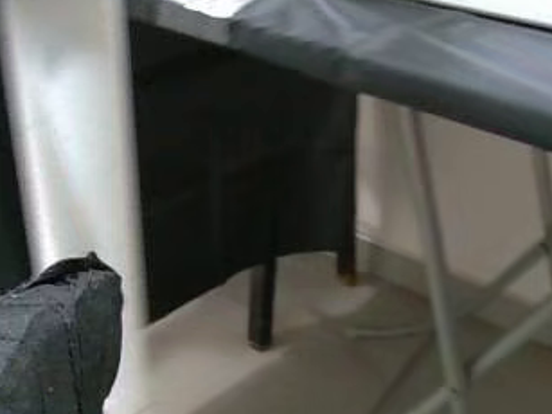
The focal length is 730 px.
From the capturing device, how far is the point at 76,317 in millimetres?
88

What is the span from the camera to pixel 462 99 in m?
0.369

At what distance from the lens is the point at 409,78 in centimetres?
38.5

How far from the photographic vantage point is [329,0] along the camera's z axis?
1.652ft

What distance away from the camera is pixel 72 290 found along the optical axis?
0.293 feet

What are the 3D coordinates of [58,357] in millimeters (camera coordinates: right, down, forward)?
(-24, 17, 83)

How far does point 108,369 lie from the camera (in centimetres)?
10.6

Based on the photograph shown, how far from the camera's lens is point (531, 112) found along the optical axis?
353 mm

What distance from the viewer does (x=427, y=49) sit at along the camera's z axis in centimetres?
42.1

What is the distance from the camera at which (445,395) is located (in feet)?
2.320
